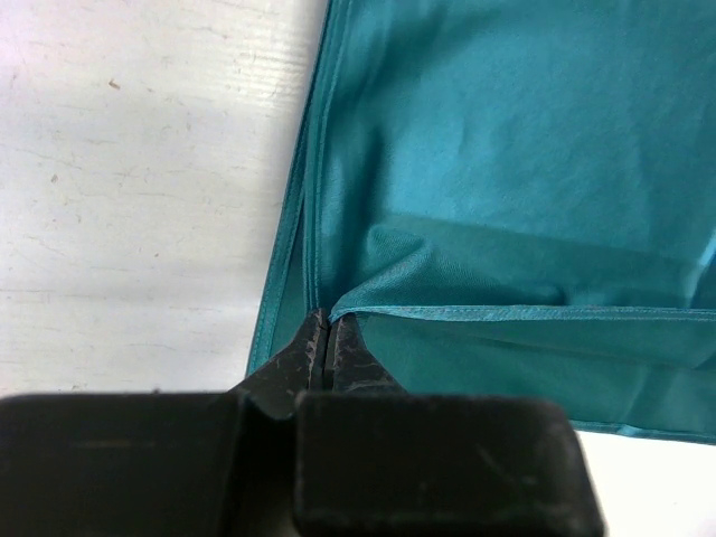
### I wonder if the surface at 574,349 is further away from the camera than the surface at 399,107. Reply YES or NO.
YES

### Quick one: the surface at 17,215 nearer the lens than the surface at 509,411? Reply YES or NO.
NO

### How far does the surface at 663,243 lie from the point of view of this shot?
9.2 inches

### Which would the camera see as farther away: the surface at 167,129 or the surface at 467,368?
The surface at 467,368

